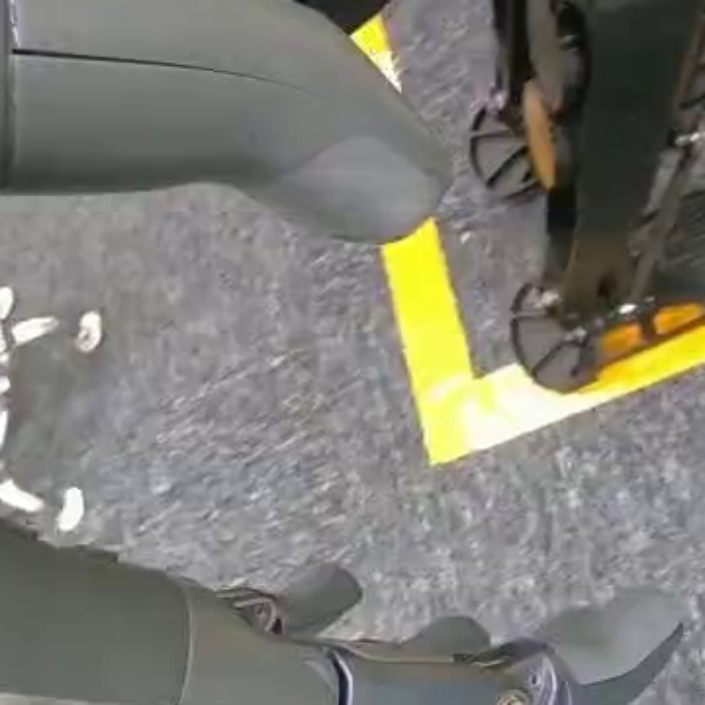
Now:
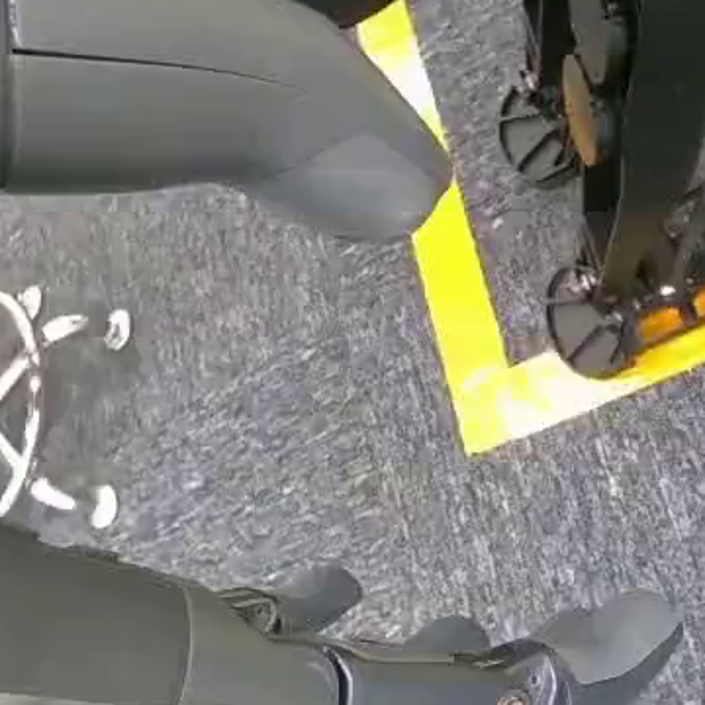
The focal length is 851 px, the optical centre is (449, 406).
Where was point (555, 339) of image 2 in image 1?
[518, 353]
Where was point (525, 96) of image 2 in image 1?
[494, 114]
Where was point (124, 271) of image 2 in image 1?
[96, 274]
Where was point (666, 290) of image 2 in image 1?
[627, 308]
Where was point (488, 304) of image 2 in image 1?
[455, 316]
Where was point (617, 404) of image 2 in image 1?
[578, 417]
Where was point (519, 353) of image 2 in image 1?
[485, 365]
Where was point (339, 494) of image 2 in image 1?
[305, 501]
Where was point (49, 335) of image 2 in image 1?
[20, 337]
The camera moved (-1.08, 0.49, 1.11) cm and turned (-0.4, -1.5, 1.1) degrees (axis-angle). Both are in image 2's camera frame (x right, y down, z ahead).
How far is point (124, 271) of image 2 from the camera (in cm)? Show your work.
Same point in image 1: (96, 274)
Lens distortion: small
Without the rotation = (96, 274) rotated by (0.4, 1.5, -1.1) degrees = (119, 276)
Shift in x = 119 − 124 = -5 px, too small to triangulate
Estimated depth ≈ 101.5 cm
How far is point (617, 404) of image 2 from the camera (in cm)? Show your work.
Same point in image 1: (578, 417)
Lens distortion: small
Without the rotation = (578, 417) rotated by (0.4, 1.5, -1.1) degrees = (601, 408)
Shift in x = 601 − 617 = -16 px
Pixels from centre = 601 − 449 = 152 px
Depth = (focal length × move right − pixels from centre × move ahead) ÷ shift = (851 × (-1.08) − 152 × 1.11) ÷ (-16) = (-919.08 − 168.72) ÷ (-16) = -1087.8 ÷ (-16) = 68.0 cm
